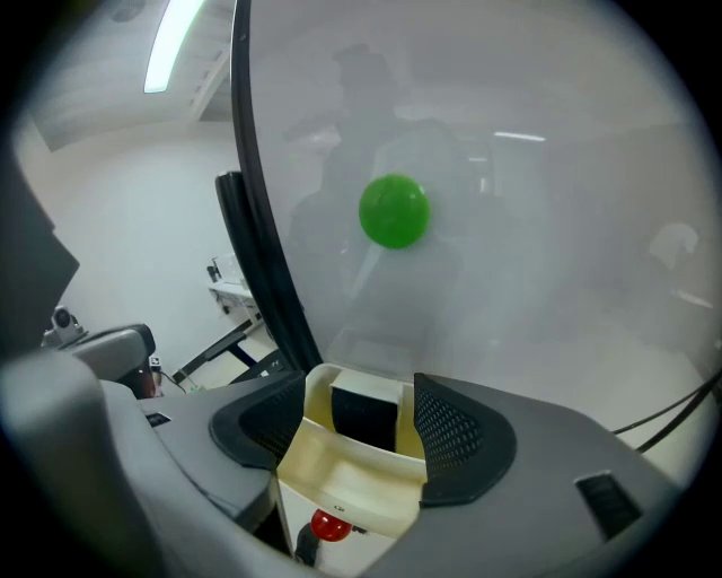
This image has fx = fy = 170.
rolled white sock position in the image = No rolled white sock visible.
nearer to lens (the spot at pixel x=408, y=313 / the green magnet) = green magnet
